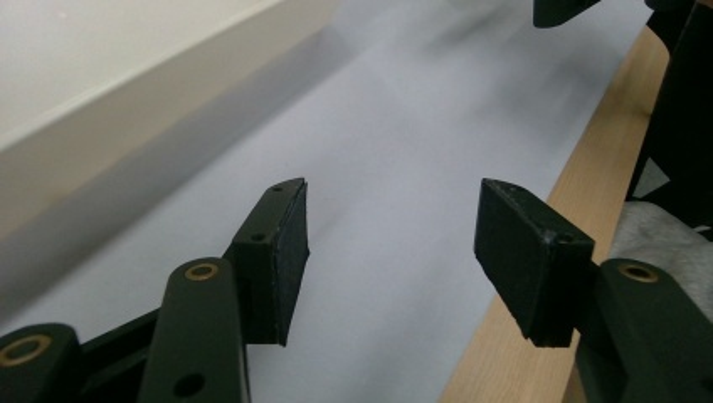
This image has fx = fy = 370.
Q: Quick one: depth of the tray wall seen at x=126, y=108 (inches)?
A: 4.2 inches.
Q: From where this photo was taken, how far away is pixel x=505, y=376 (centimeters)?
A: 17.4 centimeters.
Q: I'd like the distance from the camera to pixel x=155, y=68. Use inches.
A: 3.9 inches.
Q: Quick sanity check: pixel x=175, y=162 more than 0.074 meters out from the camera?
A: Yes.
